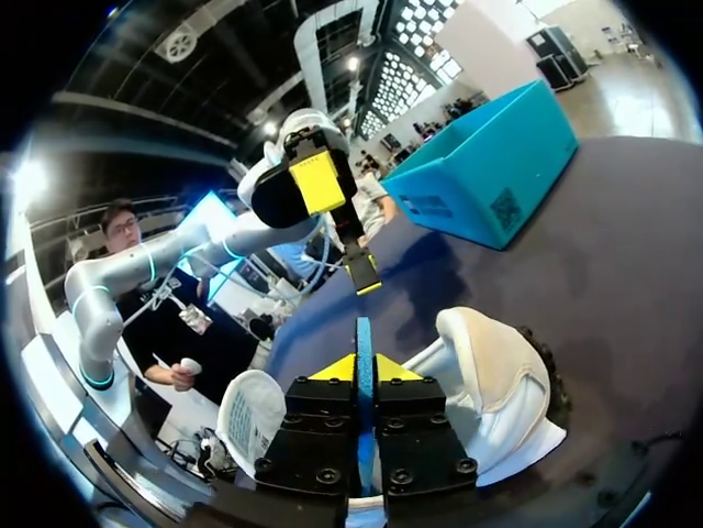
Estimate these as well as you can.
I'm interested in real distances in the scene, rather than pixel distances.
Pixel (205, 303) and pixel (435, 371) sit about 102.0cm from each other.
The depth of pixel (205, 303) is 82.4cm.
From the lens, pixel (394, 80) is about 587.1cm away.
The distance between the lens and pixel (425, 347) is 25.7cm.
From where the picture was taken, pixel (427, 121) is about 635.9cm away.
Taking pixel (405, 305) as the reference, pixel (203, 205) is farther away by 115.7cm.
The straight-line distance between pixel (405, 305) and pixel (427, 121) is 805.3cm.
